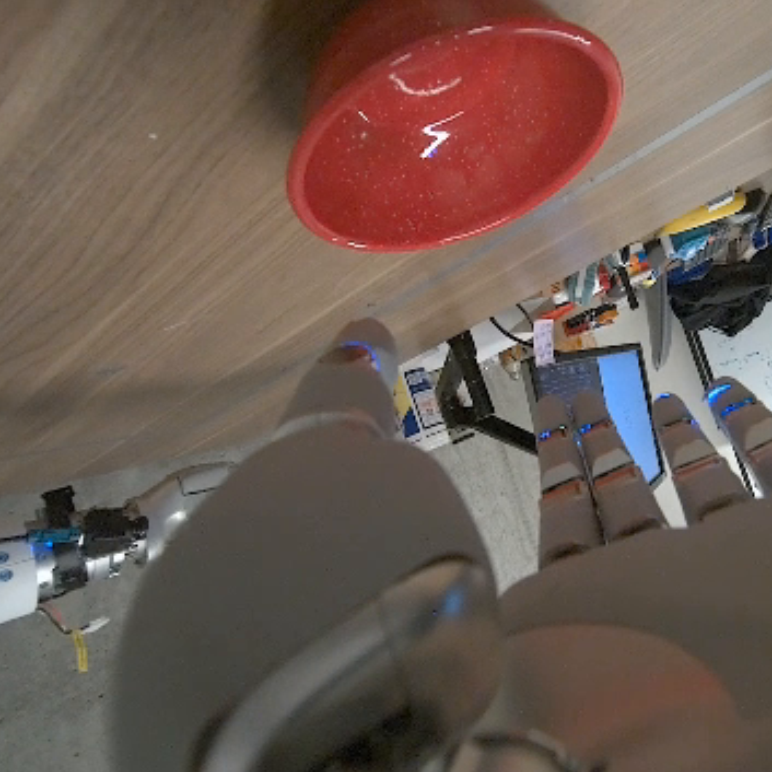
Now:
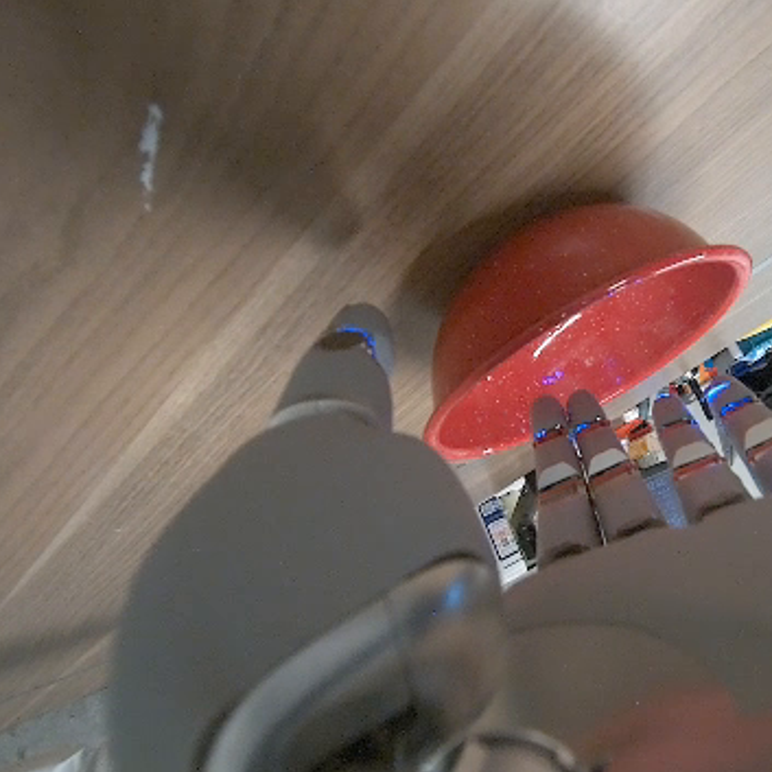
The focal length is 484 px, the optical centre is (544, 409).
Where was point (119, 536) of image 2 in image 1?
out of view
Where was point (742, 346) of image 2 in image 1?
[674, 241]
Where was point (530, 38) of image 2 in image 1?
out of view
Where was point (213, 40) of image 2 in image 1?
out of view
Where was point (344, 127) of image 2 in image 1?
out of view
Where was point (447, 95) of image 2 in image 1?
out of view
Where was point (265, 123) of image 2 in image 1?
out of view
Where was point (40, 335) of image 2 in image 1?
out of view
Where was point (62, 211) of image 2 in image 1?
out of view
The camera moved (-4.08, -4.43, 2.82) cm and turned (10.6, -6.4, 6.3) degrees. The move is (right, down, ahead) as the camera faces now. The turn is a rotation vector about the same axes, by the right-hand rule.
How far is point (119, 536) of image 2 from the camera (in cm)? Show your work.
Match in image 1: out of view, so can't triangulate
Estimated depth ≈ 28.0 cm
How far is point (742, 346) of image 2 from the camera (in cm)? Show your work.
Match in image 1: (674, 241)
Lens distortion: small, but non-square pixels can throw off triangulation
Estimated depth ≈ 90.5 cm
